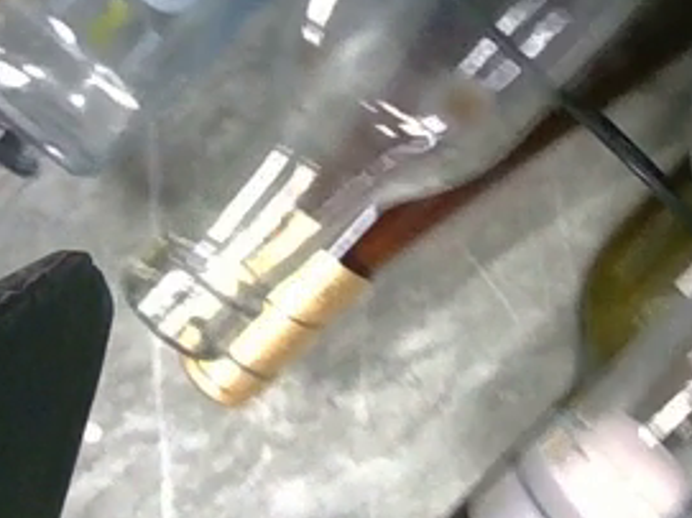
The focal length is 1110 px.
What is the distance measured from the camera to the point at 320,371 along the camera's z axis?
1.278 feet

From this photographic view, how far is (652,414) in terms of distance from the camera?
0.657 ft

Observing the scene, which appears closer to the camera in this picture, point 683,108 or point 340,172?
point 340,172

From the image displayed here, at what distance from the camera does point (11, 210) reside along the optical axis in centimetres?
41.4

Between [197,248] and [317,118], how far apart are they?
0.130 ft

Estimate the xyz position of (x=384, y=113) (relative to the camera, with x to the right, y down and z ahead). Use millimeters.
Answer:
(8, -28, 212)

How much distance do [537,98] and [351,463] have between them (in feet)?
0.684

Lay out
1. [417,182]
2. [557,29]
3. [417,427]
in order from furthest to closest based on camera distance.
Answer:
[417,427], [417,182], [557,29]

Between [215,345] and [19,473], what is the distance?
0.115 meters

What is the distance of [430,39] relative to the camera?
0.204m

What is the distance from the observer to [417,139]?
0.698 feet

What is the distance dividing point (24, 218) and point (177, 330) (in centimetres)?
19.4

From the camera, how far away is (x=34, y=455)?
13.4 cm

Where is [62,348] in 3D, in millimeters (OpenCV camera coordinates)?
(-34, 11, 142)

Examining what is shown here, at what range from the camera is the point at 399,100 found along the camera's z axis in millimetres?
210

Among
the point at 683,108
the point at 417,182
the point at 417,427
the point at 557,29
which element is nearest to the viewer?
the point at 557,29

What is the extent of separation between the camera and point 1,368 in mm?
123

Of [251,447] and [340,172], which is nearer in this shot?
[340,172]

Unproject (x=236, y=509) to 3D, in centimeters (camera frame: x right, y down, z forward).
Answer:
(-3.7, 8.6, 40.3)

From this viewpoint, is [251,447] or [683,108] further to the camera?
[251,447]

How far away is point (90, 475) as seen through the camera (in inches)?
16.39

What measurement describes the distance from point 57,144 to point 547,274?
160mm

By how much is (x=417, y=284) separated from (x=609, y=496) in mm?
183
